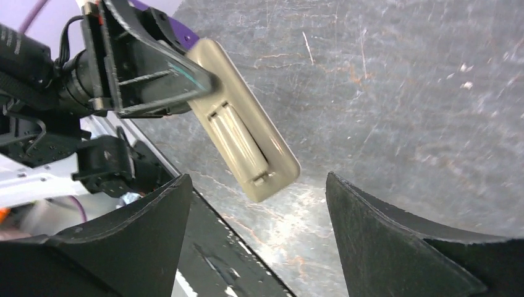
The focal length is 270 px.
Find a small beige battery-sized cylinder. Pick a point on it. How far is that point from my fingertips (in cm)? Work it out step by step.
Where the fingertips would meet: at (258, 180), depth ~ 14.9 cm
Small beige battery-sized cylinder: at (262, 163), depth ~ 19.6 cm
Ahead = object depth - fingertip depth = 19.6 - 14.9 = 4.7 cm
Right of the fingertips ~ 0.3 cm
Down from the fingertips ~ -0.7 cm
Straight-line distance = sqrt(ahead**2 + right**2 + down**2) = sqrt(4.7**2 + 0.3**2 + (-0.7)**2) = 4.8 cm
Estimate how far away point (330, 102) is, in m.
0.404
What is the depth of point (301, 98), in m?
0.428
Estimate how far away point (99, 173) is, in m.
0.386
